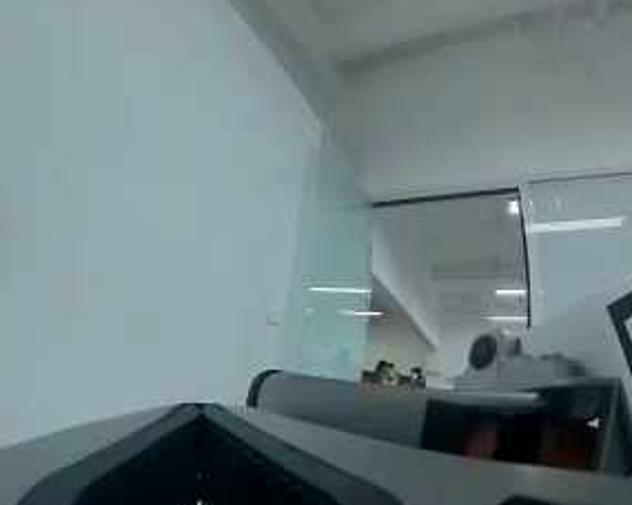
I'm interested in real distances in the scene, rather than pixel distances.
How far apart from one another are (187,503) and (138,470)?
37 millimetres

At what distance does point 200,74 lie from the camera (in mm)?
931

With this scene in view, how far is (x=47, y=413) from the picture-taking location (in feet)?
1.573

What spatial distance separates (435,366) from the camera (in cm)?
577.0

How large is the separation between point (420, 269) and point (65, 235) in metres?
4.319

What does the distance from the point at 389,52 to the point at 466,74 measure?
57.1 centimetres

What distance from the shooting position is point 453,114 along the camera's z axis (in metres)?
2.182

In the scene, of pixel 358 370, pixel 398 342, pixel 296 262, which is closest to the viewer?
pixel 296 262

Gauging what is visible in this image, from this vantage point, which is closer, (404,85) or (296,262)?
(296,262)

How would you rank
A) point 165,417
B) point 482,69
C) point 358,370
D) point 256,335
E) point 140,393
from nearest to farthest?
point 165,417 < point 140,393 < point 256,335 < point 358,370 < point 482,69

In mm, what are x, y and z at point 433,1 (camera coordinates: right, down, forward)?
(896, -1627, 2001)

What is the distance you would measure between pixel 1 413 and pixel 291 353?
1033mm

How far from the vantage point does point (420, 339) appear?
557.4 cm

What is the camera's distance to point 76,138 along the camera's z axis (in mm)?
556

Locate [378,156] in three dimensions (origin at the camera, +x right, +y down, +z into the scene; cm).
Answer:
(44.1, -65.0, 233.6)

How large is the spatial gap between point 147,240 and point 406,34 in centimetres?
222.4

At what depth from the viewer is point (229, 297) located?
1022 millimetres

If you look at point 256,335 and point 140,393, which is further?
point 256,335

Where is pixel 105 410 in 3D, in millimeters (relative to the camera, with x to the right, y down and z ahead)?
(-442, 369, 603)

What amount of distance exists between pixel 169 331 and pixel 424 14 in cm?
244.4

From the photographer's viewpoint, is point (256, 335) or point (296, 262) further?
point (296, 262)

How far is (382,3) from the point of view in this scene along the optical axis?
2.098 m

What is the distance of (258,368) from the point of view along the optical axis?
1.155 metres
